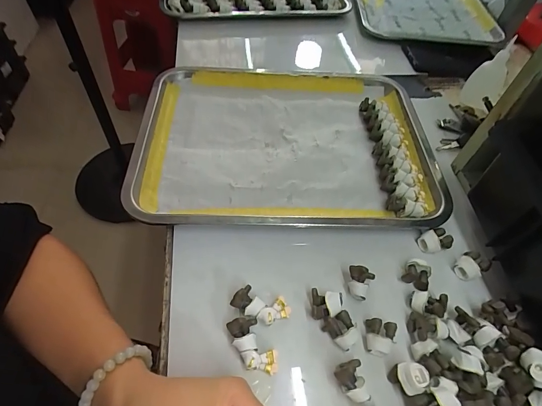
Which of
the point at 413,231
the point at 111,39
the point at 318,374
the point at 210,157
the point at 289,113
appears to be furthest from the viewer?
the point at 111,39

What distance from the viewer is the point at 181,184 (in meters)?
0.37

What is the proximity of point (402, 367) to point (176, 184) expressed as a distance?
0.28 metres

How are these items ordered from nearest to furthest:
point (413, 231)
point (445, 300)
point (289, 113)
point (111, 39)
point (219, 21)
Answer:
point (445, 300)
point (413, 231)
point (289, 113)
point (219, 21)
point (111, 39)

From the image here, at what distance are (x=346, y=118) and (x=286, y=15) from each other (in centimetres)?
28.8

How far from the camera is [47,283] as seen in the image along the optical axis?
27.6 cm

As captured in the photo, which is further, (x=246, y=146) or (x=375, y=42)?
(x=375, y=42)

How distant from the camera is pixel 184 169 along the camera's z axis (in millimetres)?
377

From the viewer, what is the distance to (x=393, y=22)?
0.63 meters

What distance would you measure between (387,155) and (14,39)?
2256 mm

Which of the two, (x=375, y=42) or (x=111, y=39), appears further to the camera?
(x=111, y=39)

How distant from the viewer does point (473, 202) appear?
0.37 metres

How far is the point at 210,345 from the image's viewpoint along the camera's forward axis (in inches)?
10.88

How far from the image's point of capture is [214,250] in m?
0.33

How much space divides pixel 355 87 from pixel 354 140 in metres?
0.12

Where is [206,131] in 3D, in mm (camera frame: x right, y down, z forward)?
(-82, -91, 420)

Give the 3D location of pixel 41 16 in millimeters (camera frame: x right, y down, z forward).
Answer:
(-1512, -1229, 2169)

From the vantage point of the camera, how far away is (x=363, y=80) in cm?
48.7

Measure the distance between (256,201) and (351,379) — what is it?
0.19 meters

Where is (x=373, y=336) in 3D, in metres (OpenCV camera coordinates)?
(0.085, 0.110, 0.271)

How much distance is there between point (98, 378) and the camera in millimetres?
223

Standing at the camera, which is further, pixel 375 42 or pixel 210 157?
pixel 375 42

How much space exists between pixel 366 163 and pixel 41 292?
1.150ft
